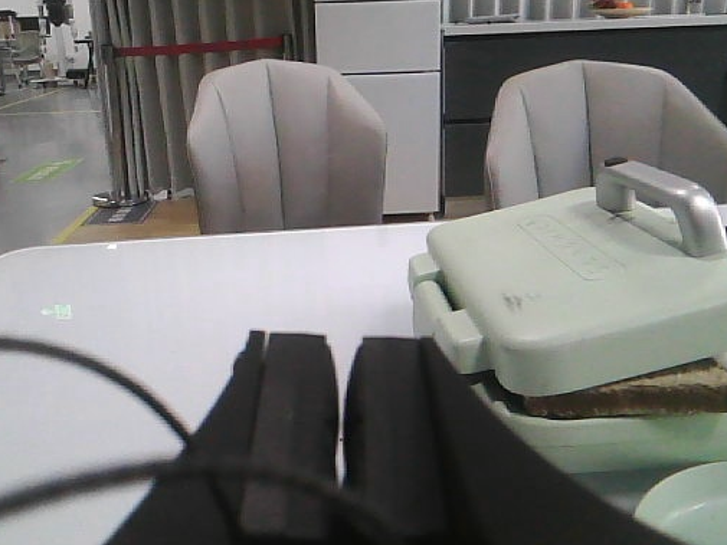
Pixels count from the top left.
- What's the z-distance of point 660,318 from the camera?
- Relative to the camera, point 660,318 sits at a depth of 0.380 m.
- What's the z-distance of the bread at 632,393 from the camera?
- Relative to the camera, the bread at 632,393 sits at a depth of 0.383 m.
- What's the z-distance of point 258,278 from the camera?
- Relative to the camera, point 258,278 sits at a depth of 0.765 m.
